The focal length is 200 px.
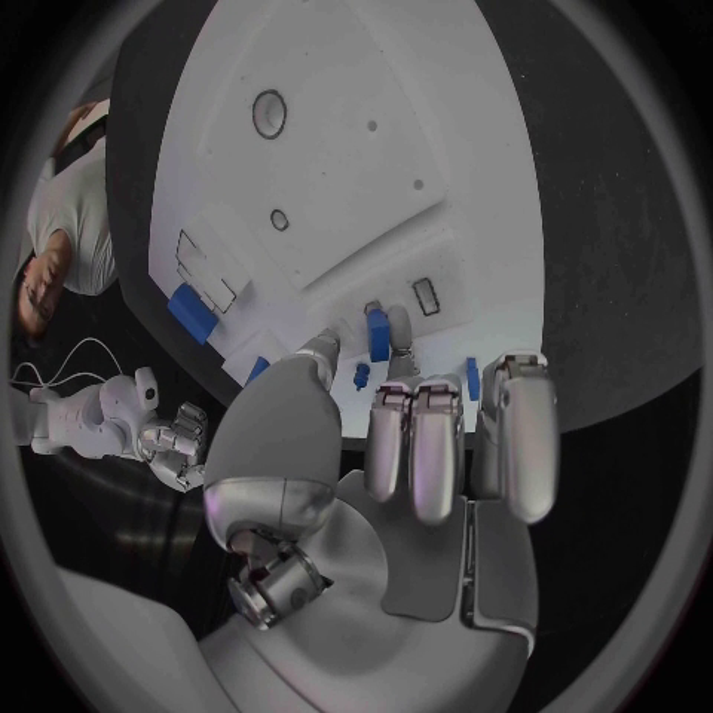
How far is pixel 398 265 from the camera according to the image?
112 millimetres

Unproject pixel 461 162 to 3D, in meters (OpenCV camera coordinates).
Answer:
(0.050, -0.075, 0.072)

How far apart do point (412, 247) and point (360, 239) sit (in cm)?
3.0

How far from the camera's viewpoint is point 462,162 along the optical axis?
7.1 centimetres

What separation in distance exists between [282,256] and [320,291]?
0.119ft

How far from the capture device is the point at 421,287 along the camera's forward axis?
0.116 meters

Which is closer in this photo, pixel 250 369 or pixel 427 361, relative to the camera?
pixel 427 361

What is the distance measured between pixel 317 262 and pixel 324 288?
24 mm

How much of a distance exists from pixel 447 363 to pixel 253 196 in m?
0.178

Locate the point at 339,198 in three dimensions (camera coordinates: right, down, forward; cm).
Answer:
(-1.0, -6.8, 9.4)

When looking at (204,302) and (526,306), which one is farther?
(204,302)

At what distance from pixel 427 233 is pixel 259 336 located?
18.0 centimetres

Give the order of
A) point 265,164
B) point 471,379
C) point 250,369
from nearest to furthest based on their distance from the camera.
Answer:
point 265,164, point 471,379, point 250,369

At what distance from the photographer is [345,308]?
145 mm

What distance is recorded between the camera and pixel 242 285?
15.1 cm

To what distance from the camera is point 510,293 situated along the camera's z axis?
0.105m

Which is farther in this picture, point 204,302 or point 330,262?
point 204,302

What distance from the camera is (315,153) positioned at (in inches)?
3.16

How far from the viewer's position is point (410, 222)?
10.0cm

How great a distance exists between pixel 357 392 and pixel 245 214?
7.20 inches

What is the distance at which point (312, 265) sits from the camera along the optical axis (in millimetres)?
126

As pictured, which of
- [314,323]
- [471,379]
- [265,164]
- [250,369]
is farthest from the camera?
[250,369]

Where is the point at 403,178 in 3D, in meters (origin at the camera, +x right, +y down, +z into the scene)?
(0.022, -0.068, 0.080)
